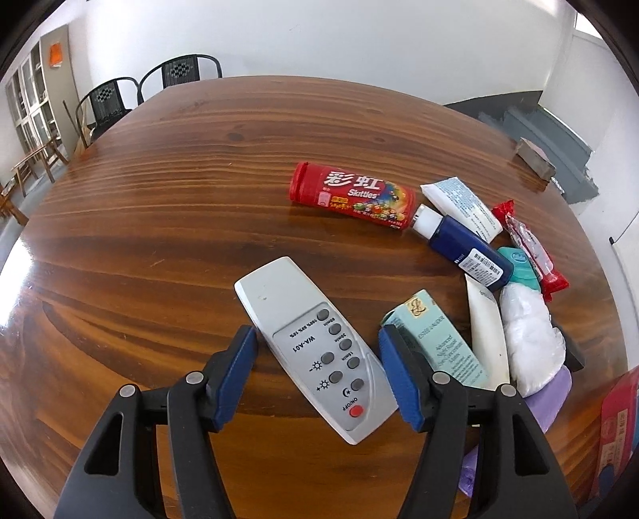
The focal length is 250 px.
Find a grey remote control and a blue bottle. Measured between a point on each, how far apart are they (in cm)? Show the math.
Grey remote control: at (314, 347), depth: about 11.3 cm
Blue bottle: at (463, 248), depth: about 14.9 cm
Difference in the image plane: about 11.6 cm
Depth difference = 14.9 - 11.3 = 3.6 cm
Total distance = sqrt(difference in the image plane^2 + depth difference^2) = sqrt(11.6^2 + 3.6^2) = 12.1 cm
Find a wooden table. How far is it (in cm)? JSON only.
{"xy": [160, 240], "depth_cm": 15.6}
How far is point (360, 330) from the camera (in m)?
0.135
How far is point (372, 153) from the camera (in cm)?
24.4
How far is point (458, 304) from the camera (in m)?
0.149
